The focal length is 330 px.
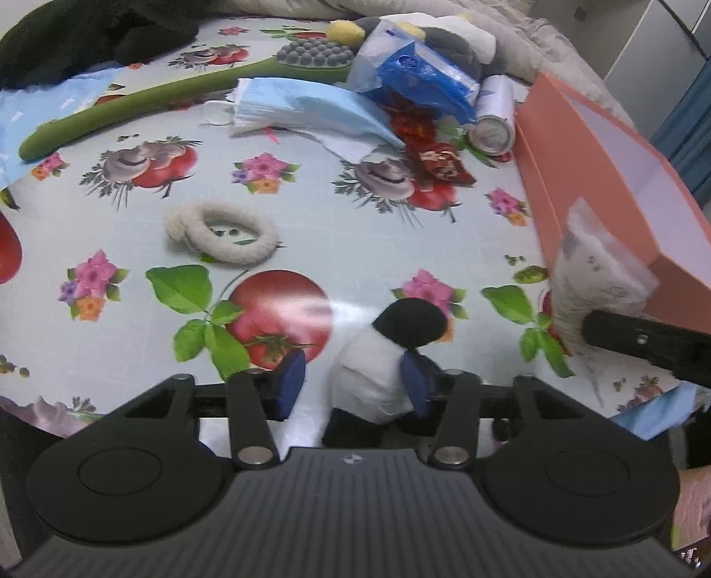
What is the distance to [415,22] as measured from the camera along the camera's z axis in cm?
33.9

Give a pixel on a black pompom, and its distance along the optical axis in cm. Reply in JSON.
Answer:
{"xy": [412, 322], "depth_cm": 16.8}

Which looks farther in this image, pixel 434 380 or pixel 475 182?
pixel 475 182

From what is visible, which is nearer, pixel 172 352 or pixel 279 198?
pixel 172 352

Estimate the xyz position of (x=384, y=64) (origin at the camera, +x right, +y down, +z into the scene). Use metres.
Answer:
(0.028, -0.206, 0.271)

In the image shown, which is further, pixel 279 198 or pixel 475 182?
pixel 475 182

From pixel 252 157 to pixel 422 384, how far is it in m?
0.258

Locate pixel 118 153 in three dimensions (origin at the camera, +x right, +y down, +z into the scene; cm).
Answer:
(-23.6, -12.5, 25.2)

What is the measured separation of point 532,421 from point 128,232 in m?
0.272

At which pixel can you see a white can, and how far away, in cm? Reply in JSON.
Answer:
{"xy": [493, 120], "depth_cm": 34.3}

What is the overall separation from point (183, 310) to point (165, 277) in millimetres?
30

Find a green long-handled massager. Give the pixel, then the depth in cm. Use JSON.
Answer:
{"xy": [147, 107], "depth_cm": 28.4}

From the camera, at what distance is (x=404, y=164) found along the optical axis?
321mm

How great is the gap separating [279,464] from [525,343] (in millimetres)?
235

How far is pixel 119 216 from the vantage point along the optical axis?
0.217 m

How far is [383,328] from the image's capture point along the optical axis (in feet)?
0.550

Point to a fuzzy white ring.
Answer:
(227,236)

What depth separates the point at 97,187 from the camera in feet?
0.744

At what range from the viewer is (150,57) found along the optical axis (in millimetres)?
359

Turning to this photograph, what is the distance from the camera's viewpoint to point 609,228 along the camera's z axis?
206 millimetres

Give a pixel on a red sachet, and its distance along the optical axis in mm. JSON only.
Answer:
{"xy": [440, 160], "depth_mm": 295}

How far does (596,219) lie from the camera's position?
0.146 m

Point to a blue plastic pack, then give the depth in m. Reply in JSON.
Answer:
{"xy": [418, 76], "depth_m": 0.276}
